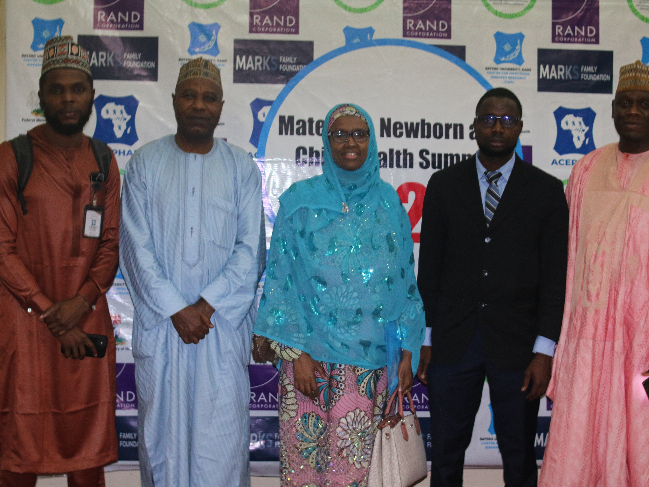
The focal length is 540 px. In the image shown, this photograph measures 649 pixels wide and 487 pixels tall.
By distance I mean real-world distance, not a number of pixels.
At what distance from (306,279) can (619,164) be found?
60.2 inches

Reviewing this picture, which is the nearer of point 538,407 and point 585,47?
point 538,407

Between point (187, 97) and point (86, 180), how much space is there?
597mm

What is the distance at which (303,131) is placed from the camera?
326 cm

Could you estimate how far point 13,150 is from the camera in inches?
96.1

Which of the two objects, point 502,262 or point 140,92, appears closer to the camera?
point 502,262

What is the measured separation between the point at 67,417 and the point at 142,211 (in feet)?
3.16

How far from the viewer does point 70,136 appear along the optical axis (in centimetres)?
253

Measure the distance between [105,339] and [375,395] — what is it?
3.97 ft

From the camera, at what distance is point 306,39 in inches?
128

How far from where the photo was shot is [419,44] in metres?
3.27

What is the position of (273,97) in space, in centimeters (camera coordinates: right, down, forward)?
(-30, -87, 326)

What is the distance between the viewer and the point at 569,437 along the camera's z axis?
2330 mm

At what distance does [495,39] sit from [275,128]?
1445 millimetres

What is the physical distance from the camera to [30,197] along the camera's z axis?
241 centimetres

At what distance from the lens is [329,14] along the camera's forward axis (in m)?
3.26

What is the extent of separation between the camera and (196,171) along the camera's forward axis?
2.47 meters

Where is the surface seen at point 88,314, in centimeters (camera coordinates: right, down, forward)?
(-106, 32, 247)

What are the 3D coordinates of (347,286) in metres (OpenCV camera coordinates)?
(0.10, 0.17, 2.20)

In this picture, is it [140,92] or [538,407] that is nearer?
[538,407]

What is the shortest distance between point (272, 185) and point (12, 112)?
1547mm
